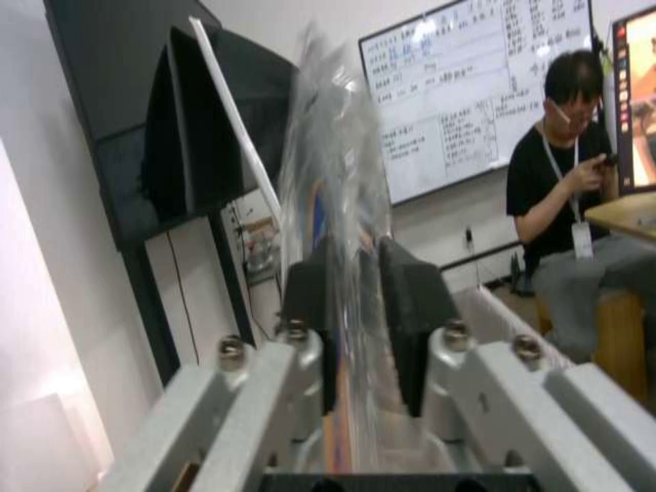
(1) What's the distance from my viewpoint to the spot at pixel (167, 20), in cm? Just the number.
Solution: 101.6
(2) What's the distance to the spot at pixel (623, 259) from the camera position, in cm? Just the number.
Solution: 137.2
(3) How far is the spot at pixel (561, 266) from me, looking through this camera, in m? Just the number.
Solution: 1.500
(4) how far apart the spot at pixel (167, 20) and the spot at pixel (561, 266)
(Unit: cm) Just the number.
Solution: 174.4
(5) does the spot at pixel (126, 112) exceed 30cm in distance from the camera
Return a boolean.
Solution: True
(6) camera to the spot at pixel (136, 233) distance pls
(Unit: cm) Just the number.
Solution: 73.6
